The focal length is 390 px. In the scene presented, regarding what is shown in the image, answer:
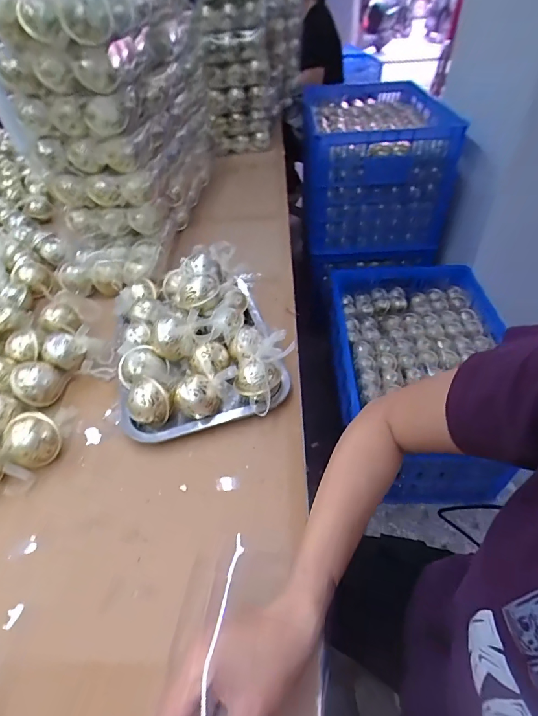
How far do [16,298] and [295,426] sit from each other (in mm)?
520

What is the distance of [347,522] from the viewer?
1.117ft

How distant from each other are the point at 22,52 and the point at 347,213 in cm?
109.5

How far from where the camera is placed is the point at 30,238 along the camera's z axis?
2.576 feet

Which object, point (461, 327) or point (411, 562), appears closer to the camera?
point (411, 562)

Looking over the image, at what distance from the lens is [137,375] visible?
0.491 metres

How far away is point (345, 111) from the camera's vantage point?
1.666 m

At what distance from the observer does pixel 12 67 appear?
546mm

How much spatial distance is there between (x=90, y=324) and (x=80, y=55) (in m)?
0.365

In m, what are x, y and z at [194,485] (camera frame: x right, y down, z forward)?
(-0.081, 0.139, 0.424)

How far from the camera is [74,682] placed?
12.26 inches

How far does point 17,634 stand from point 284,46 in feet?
5.553

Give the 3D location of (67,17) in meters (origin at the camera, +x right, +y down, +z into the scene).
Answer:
(-0.254, -0.428, 0.491)

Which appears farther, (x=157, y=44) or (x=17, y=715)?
(x=157, y=44)

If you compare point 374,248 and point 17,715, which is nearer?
point 17,715

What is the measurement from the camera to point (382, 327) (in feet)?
4.219

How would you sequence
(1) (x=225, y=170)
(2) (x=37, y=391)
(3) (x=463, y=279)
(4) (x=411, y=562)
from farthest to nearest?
(3) (x=463, y=279) > (1) (x=225, y=170) > (4) (x=411, y=562) > (2) (x=37, y=391)

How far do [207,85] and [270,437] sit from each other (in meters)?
1.042

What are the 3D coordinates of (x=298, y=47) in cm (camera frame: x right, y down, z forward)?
(11.0, -115.4, 145.0)

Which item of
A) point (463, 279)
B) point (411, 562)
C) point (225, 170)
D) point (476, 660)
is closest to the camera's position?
point (476, 660)

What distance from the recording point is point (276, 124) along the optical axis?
4.102 feet

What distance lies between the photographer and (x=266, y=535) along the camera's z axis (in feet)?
1.259

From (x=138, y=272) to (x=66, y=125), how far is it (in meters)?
0.237
